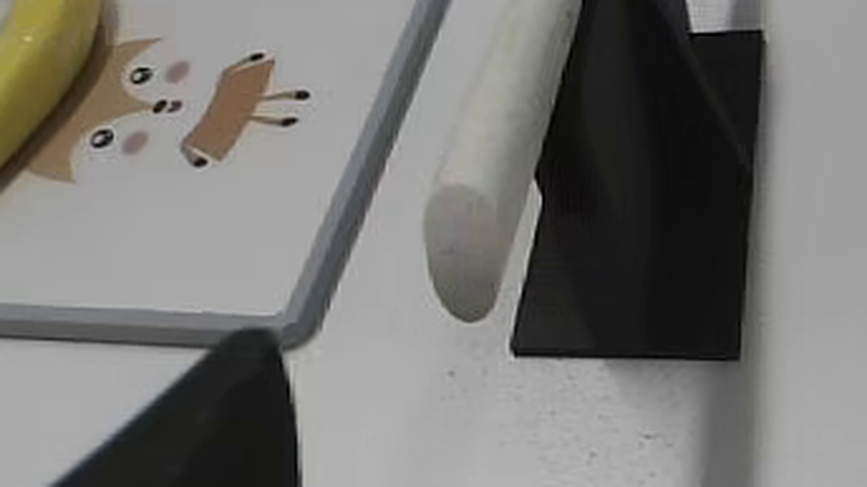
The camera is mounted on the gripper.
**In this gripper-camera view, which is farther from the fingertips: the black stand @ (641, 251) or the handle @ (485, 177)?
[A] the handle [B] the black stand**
[B] the black stand

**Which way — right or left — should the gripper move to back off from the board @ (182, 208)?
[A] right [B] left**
[A] right

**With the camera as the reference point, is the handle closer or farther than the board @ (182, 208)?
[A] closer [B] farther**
[A] closer

